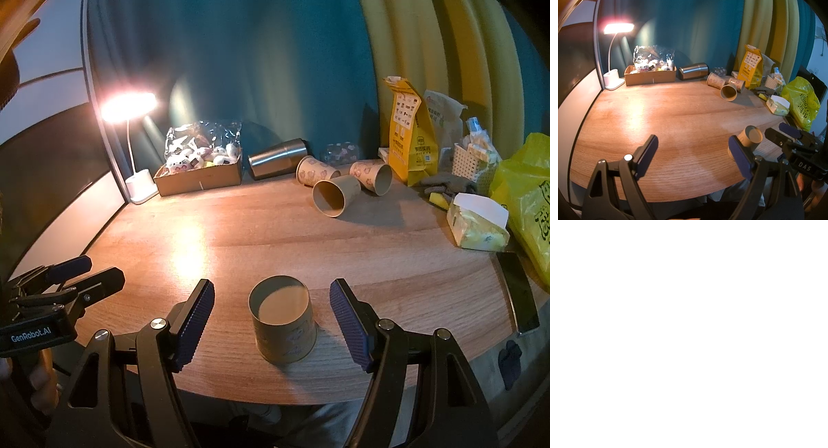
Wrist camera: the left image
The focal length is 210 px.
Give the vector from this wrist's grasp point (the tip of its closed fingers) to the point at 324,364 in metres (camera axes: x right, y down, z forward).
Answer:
(0.054, 0.110, 0.057)

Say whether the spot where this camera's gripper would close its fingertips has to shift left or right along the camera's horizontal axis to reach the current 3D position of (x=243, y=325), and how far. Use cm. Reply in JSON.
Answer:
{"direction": "left", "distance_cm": 3.6}

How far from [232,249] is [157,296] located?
5.93 inches

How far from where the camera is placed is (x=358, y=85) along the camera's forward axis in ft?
1.558

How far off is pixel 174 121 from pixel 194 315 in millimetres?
622

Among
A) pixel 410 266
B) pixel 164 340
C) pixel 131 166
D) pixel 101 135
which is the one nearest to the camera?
pixel 164 340

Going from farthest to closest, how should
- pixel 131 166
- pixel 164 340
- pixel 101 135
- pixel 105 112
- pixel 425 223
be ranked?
1. pixel 131 166
2. pixel 101 135
3. pixel 105 112
4. pixel 425 223
5. pixel 164 340

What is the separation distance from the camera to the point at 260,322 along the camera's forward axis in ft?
0.518

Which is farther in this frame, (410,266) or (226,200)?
(226,200)

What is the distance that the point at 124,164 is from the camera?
557mm

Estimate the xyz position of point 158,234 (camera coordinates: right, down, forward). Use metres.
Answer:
(-0.249, 0.019, 0.419)

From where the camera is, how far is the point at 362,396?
0.147 metres

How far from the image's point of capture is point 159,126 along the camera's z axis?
52.9 centimetres

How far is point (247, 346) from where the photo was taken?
0.707ft

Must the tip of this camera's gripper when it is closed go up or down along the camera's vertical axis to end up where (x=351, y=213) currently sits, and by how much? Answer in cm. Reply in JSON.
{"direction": "up", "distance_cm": 6.0}

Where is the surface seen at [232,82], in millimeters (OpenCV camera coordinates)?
(-112, -396, 482)

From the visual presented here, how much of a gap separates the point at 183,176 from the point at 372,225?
0.474 m

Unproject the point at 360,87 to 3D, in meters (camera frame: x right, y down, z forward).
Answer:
(0.251, -0.397, 0.478)

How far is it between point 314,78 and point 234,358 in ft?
2.060

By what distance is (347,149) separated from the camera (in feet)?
1.789

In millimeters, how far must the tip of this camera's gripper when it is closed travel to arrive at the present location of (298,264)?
184

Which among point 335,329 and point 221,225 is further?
point 221,225

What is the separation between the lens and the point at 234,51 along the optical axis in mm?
419

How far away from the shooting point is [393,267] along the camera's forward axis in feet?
0.885

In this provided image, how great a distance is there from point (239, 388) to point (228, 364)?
0.033 m

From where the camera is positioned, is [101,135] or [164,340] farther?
[101,135]

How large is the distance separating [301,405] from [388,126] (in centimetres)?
69.3
